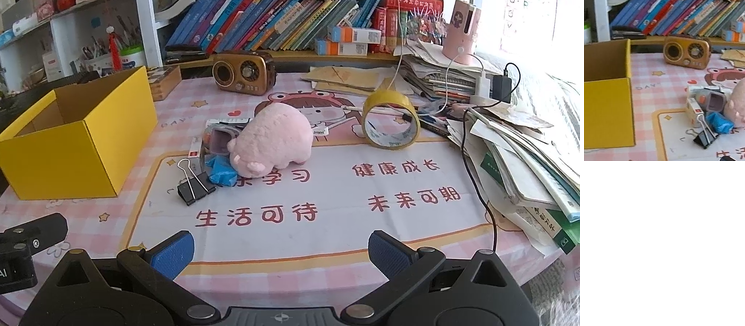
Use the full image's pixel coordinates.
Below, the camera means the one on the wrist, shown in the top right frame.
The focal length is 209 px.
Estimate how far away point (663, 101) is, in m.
0.44
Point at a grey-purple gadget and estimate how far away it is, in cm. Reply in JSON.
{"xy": [714, 101], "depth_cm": 36.9}
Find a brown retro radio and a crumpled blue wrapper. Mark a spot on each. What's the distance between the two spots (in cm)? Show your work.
Brown retro radio: pixel (686, 52), depth ~ 57.9 cm
Crumpled blue wrapper: pixel (719, 123), depth ~ 33.7 cm
Offset across the image ~ 18.6 cm
Depth offset = 57.9 - 33.7 = 24.2 cm
Distance = sqrt(offset across the image**2 + depth offset**2) = sqrt(18.6**2 + 24.2**2) = 30.5 cm
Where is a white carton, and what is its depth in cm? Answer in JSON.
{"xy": [694, 112], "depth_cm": 35.8}
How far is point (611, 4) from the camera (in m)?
0.66
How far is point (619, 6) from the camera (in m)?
0.73
